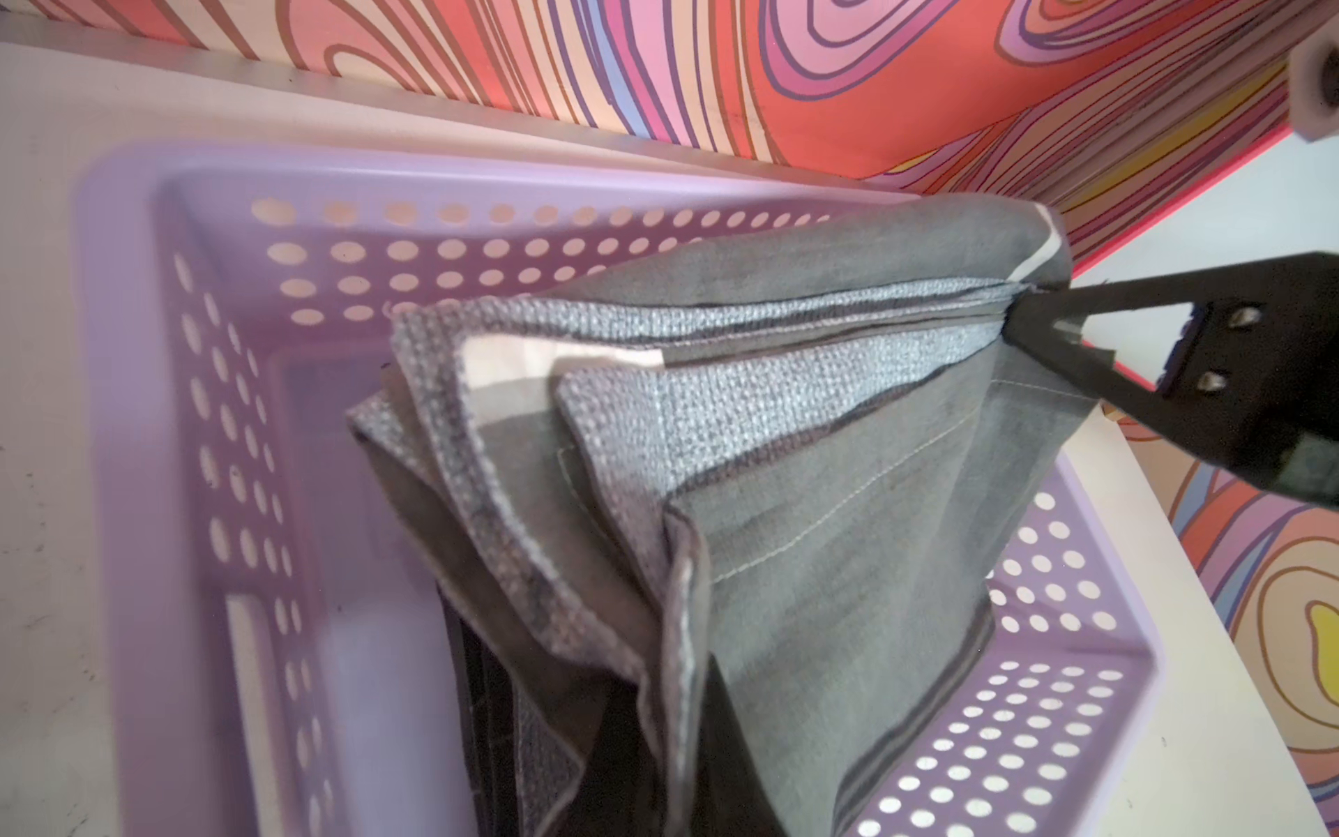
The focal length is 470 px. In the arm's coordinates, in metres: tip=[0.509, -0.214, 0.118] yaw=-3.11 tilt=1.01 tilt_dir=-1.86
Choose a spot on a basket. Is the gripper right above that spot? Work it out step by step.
Basket: at (253, 257)
Spot straight below the gripper: (550, 670)
Error right in the picture ≈ -0.107 m
Error up in the picture ≈ 0.094 m
Picture right, in the arm's axes = (cos(yaw), sin(yaw)) = (cos(-3.11), sin(-3.11)) = (-1.000, -0.032)
Picture up, in the arm's axes = (-sin(yaw), cos(yaw)) = (0.032, -1.000)
Move = error right × picture right + error up × picture up = -0.107 × (-1.000, -0.032) + 0.094 × (0.032, -1.000) = (0.110, -0.091) m
Target = tip + move = (0.509, -0.214) + (0.110, -0.091) = (0.619, -0.305) m
Distance to move = √(0.110² + (-0.091)²) = 0.143 m
Lined up (within 0.02 m)? 0.143 ≥ 0.02, so no
